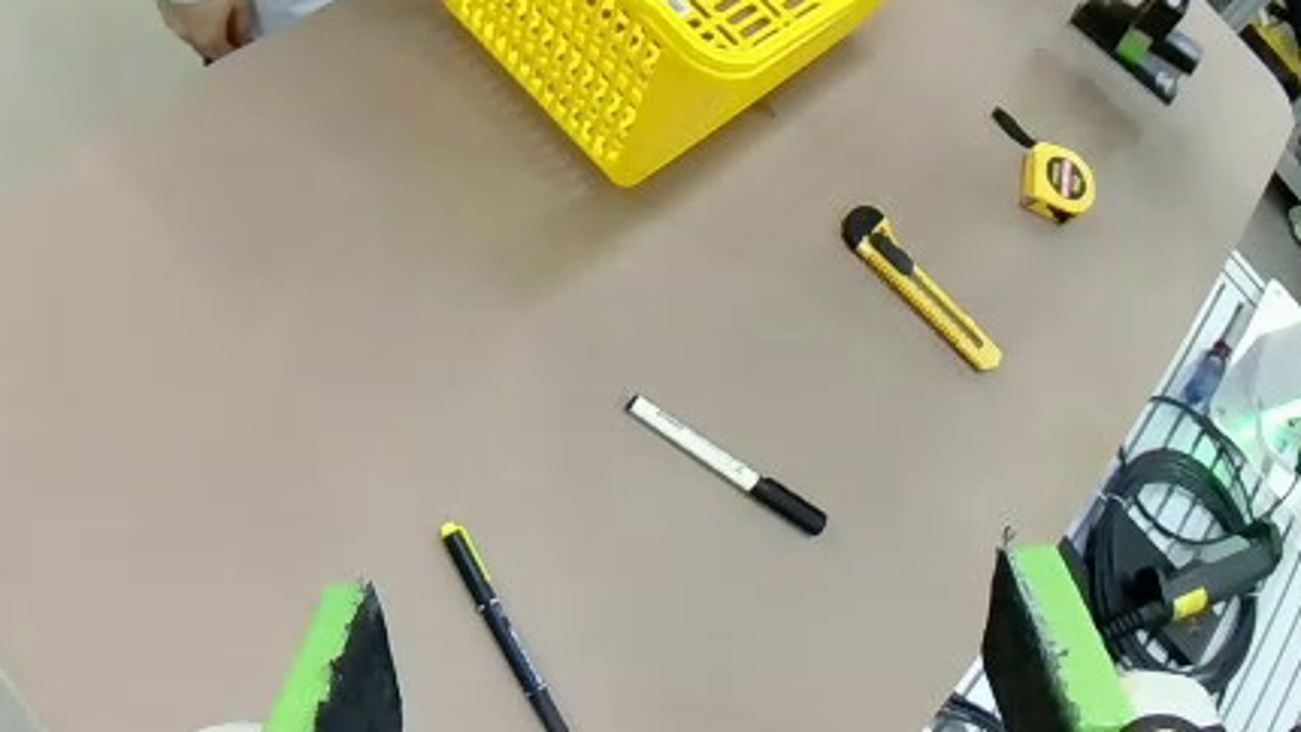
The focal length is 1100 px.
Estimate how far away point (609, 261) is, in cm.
67.9
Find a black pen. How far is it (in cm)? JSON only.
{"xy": [503, 633], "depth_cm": 54.8}
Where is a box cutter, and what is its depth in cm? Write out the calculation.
Pixel: (924, 288)
Opposite edges: (847, 214), (997, 363)
Span in pixels = √((997 - 847)² + (363 - 214)²) = 211 px
Physical span ≈ 14.7 cm
Depth = focal length · physical span / span in pixels = 1100 · 14.7 / 211 = 76.6 cm
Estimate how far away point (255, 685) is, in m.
0.505
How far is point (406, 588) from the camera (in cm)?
55.2
